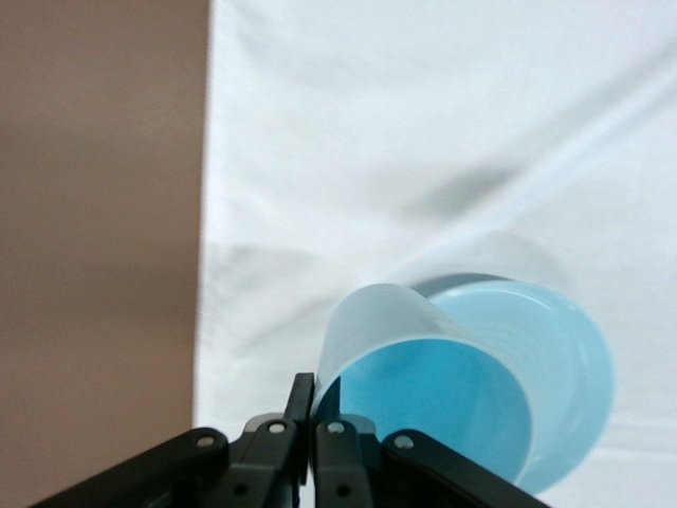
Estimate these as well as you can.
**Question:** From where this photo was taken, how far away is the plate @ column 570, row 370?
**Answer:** Approximately 30.1 cm.

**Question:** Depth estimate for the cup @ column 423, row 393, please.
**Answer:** Approximately 19.8 cm.

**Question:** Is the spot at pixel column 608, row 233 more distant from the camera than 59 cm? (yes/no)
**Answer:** No.

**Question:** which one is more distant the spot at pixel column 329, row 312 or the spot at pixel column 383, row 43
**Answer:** The spot at pixel column 329, row 312.

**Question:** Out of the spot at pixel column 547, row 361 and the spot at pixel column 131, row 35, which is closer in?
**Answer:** The spot at pixel column 131, row 35.

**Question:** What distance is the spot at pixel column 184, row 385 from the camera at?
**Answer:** Approximately 29.7 cm.

